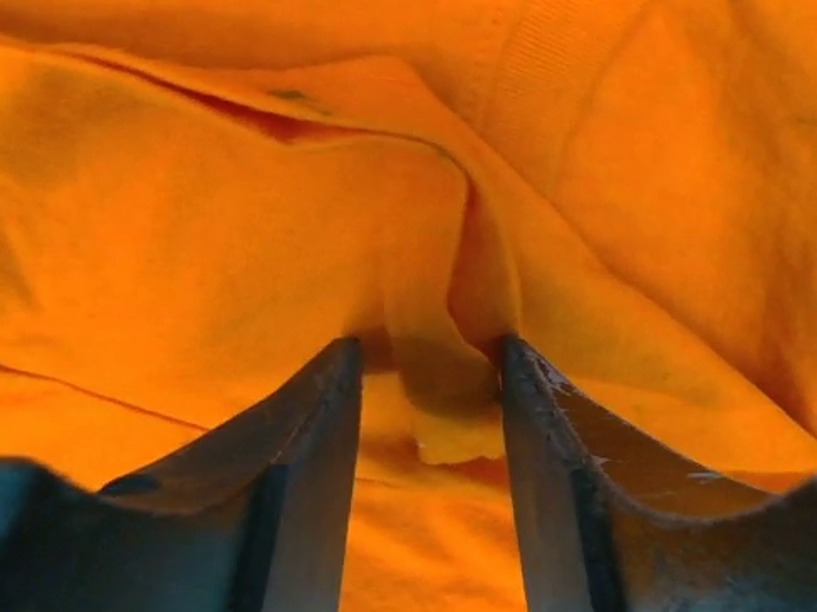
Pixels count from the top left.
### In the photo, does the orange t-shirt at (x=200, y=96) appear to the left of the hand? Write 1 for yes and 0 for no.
1

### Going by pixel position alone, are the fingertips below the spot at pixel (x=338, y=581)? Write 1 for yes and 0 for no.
0

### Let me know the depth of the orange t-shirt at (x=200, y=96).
about 12.4cm

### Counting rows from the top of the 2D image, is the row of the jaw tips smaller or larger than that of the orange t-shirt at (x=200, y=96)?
larger

